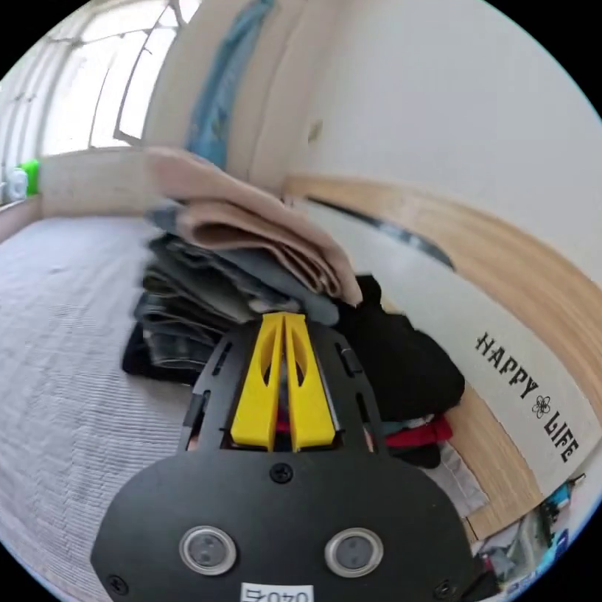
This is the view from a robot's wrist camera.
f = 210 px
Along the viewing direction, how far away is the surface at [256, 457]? Depth: 4.5 cm.
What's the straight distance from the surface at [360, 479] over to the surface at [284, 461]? I get 2.1 cm.
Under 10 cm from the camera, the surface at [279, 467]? Yep.
